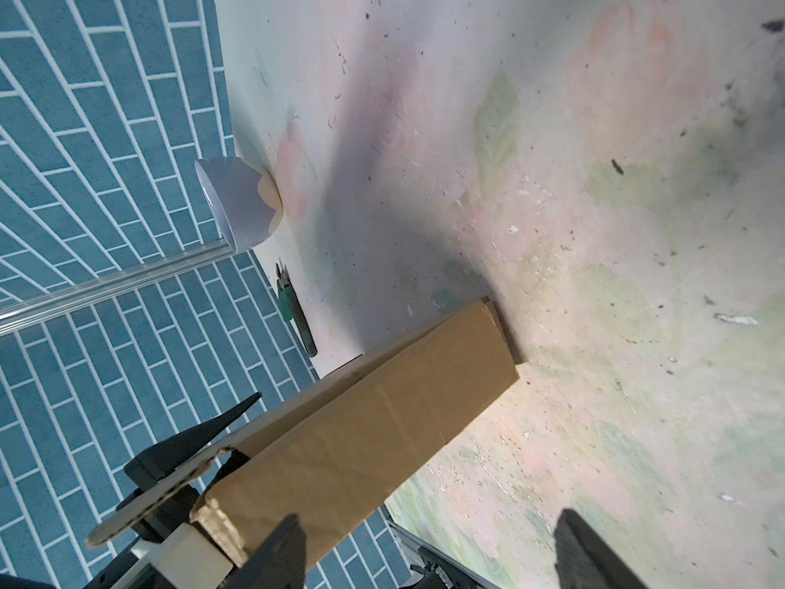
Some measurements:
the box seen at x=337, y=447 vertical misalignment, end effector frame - down: 3.5 centimeters
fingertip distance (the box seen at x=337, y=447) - 8.3 centimeters
